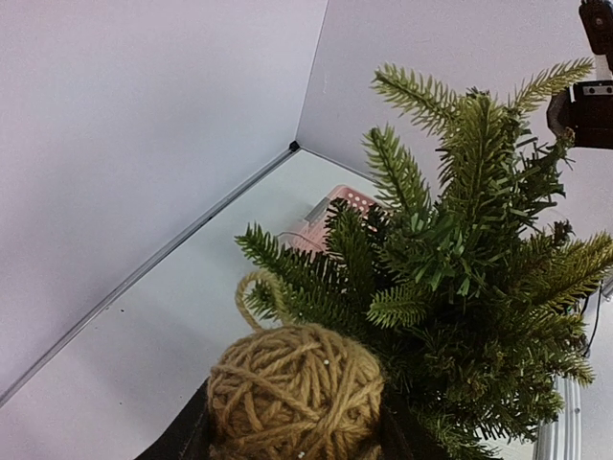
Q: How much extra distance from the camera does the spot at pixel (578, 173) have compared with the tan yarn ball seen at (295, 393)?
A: Compared with the tan yarn ball seen at (295, 393), the spot at pixel (578, 173) is farther from the lens by 20.4 inches.
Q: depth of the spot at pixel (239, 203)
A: The depth of the spot at pixel (239, 203) is 25.8 inches.
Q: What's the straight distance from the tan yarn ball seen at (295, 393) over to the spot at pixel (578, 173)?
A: The direct distance between the tan yarn ball seen at (295, 393) and the spot at pixel (578, 173) works out to 34.3 inches.
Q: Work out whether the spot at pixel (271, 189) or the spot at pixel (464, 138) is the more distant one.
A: Seen from the camera, of the spot at pixel (271, 189) and the spot at pixel (464, 138) the further one is the spot at pixel (271, 189).
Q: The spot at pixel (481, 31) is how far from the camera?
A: The depth of the spot at pixel (481, 31) is 21.1 inches.
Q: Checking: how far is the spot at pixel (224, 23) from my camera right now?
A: From where the picture was taken, the spot at pixel (224, 23) is about 16.4 inches away.
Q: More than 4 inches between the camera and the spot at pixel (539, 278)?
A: yes
